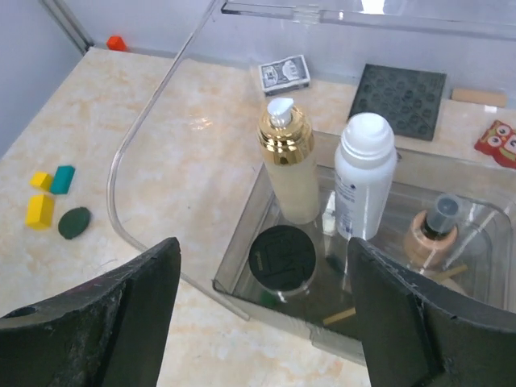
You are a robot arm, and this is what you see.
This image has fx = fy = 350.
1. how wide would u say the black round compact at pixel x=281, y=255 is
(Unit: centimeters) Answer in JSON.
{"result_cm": 6.2}
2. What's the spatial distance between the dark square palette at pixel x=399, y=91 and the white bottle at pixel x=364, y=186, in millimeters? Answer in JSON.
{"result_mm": 370}
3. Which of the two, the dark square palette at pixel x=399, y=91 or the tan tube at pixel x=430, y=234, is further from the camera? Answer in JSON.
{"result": "dark square palette"}
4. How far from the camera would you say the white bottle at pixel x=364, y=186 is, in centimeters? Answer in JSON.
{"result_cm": 24.8}
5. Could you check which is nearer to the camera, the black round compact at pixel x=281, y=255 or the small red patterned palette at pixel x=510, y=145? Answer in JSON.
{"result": "black round compact"}
